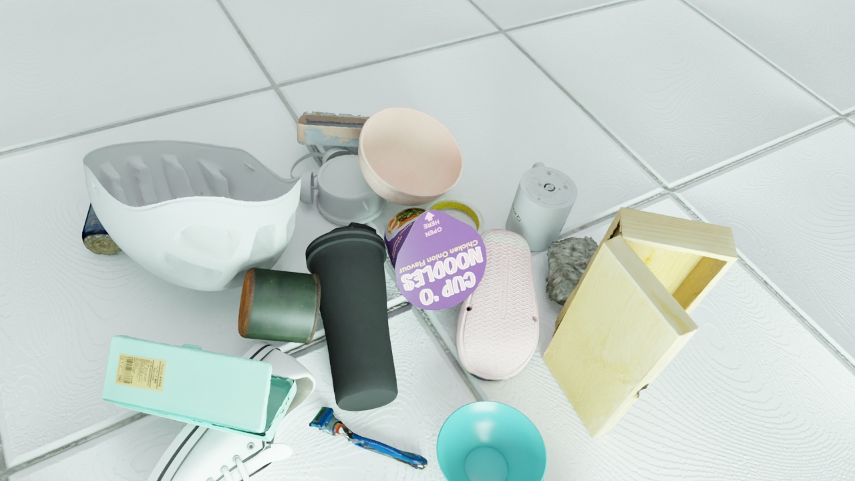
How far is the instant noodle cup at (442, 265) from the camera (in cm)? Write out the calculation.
Edge pixels: (388, 254), (486, 254)
Actual size ≈ 13.0 cm
Size in the image = 486 - 388 = 98 px
Focal length ≈ 610 px
Distance = focal length · actual size / size in the image = 610 · 13.0 / 98 = 80.9 cm
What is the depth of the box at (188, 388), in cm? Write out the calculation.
Edge pixels: (107, 362), (289, 405)
Actual size ≈ 18.4 cm
Size in the image = √((289 - 107)² + (405 - 362)²) = 187 px
Distance = focal length · actual size / size in the image = 610 · 18.4 / 187 = 60.0 cm
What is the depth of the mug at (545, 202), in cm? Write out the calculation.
Edge pixels: (566, 175), (531, 251)
Actual size ≈ 12.7 cm
Size in the image = √((566 - 531)² + (251 - 175)²) = 84 px
Distance = focal length · actual size / size in the image = 610 · 12.7 / 84 = 92.2 cm
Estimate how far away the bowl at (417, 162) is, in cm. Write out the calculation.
Edge pixels: (358, 156), (462, 156)
Actual size ≈ 14.7 cm
Size in the image = 462 - 358 = 104 px
Distance = focal length · actual size / size in the image = 610 · 14.7 / 104 = 86.2 cm
